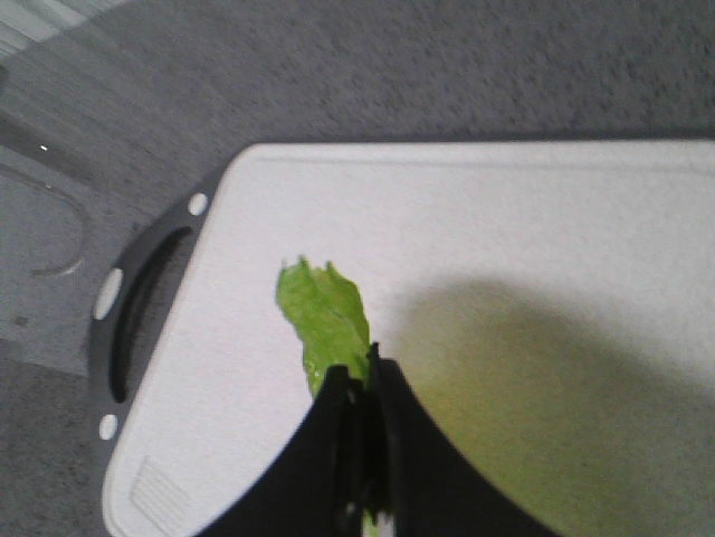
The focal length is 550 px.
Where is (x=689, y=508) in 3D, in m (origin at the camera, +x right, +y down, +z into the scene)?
(0.089, 0.067, 0.146)

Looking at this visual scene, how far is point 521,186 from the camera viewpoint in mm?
214

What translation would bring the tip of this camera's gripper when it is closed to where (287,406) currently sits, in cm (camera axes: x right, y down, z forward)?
(-3.3, 3.6, 13.3)

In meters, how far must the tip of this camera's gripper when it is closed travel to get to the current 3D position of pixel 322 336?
0.021

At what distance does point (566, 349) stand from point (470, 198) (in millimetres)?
75

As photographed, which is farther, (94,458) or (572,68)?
(94,458)

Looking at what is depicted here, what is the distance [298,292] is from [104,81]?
0.532 metres

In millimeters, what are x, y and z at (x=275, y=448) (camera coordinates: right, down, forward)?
(-35, 85, 245)

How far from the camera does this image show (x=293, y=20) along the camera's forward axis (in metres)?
0.379

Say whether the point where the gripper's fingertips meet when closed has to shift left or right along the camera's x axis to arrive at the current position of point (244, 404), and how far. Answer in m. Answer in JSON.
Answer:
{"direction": "left", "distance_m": 0.056}

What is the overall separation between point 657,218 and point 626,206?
0.036ft

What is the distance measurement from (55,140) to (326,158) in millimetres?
441

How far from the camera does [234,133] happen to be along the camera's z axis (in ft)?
1.233

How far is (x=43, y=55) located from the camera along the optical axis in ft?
2.490

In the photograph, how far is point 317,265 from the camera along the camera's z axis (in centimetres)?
27.0

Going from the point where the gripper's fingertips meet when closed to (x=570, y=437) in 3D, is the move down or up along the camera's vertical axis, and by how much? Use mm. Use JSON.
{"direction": "down", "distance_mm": 23}

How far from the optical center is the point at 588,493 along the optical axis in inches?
6.34

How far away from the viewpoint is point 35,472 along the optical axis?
37.5cm

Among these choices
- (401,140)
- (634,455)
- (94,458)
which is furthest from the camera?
(94,458)

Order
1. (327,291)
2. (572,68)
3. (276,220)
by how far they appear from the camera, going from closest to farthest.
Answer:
(327,291) → (572,68) → (276,220)

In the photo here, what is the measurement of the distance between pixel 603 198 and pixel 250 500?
16.6cm

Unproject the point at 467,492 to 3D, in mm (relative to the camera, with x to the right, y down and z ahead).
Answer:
(14, 29, 69)

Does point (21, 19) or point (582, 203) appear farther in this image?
point (21, 19)

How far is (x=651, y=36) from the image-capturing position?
8.25 inches

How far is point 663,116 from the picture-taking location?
196 millimetres

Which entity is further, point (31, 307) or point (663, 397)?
point (31, 307)

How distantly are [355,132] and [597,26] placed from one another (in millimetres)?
124
